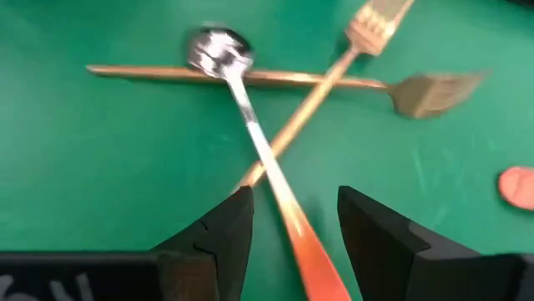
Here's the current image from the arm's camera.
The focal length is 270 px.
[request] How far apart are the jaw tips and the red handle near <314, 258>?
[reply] The red handle near <314, 258> is 2.4 cm away.
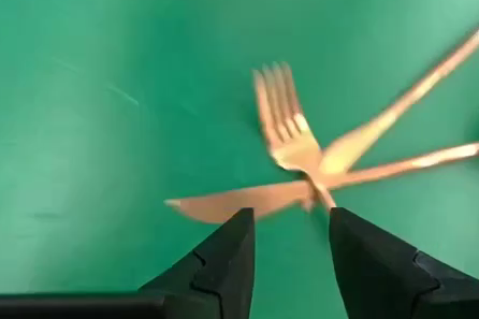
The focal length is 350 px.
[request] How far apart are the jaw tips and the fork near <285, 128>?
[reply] The fork near <285, 128> is 8.1 cm away.
